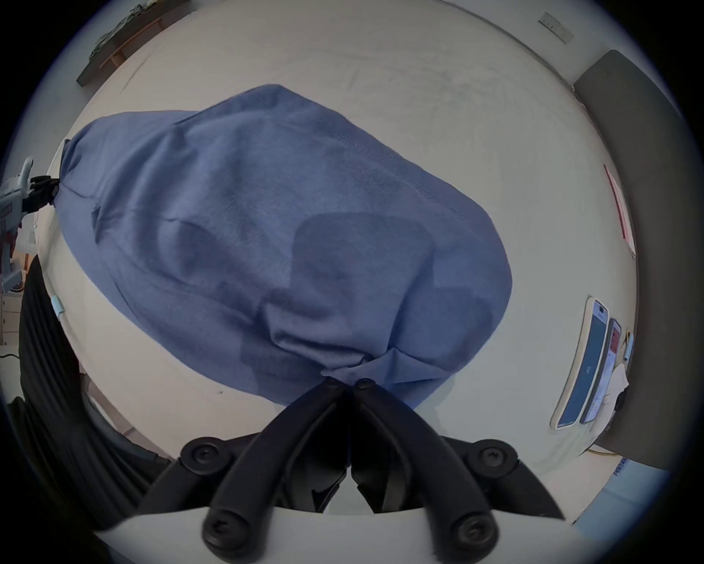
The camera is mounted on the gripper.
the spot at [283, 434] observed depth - 0.054m
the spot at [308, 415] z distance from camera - 0.066m
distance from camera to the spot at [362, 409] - 0.078m
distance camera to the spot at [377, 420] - 0.066m
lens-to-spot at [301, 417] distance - 0.065m
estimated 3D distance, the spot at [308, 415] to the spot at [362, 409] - 0.024m
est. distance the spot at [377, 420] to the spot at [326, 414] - 0.020m
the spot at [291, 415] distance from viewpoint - 0.066m
